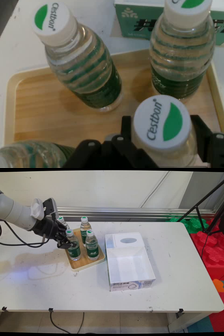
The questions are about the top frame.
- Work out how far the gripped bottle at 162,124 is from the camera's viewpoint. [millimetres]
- Close to 151 mm.
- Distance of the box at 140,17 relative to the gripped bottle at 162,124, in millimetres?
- I get 215 mm.
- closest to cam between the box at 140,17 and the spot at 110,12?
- Looks like the box at 140,17.
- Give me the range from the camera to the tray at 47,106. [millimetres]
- Its depth is about 378 mm.
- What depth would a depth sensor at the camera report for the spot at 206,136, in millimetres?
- It's roughly 146 mm from the lens.
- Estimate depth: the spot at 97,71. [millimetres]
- That's 240 mm.
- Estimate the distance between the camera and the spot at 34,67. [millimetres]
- Looks like 410 mm.
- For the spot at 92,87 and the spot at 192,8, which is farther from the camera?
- My answer is the spot at 92,87.
